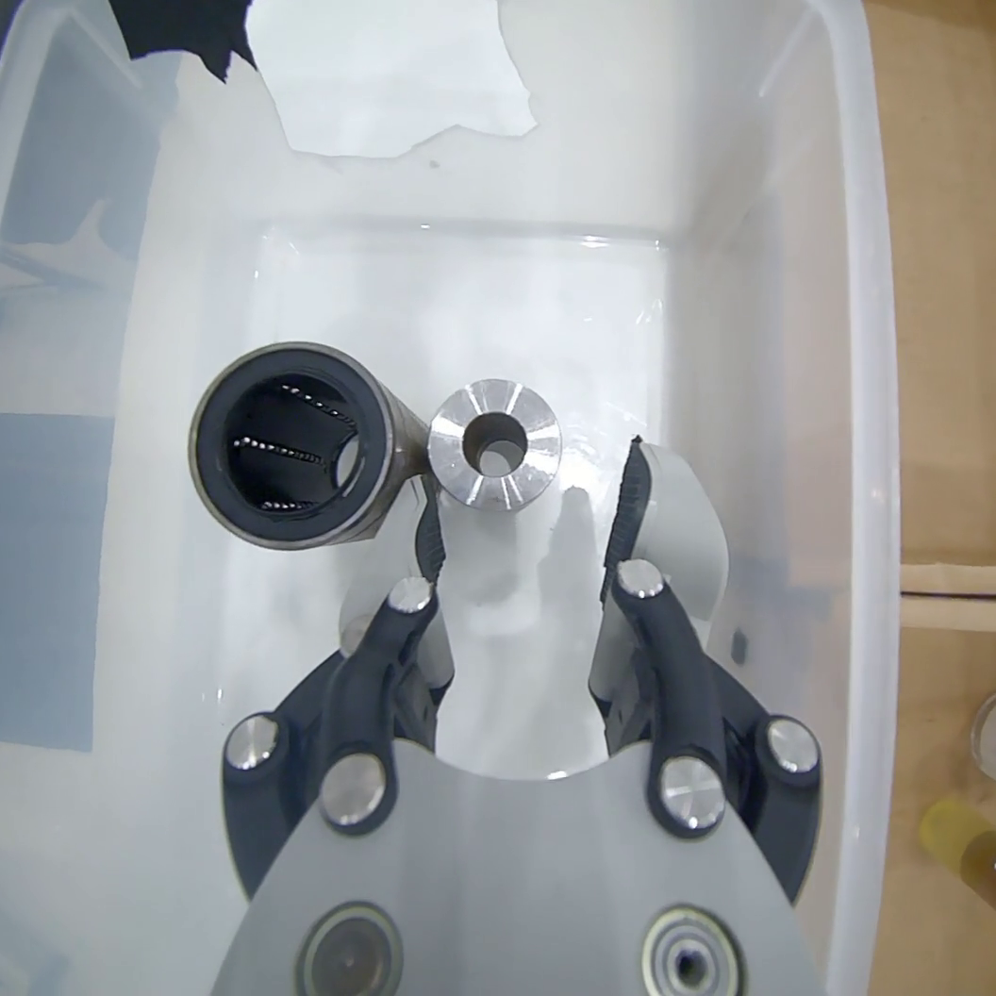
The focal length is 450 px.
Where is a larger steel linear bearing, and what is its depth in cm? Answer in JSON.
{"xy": [296, 445], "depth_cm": 14.3}
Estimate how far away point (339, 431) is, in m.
0.162
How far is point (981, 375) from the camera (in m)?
0.182
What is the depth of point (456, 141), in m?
0.143
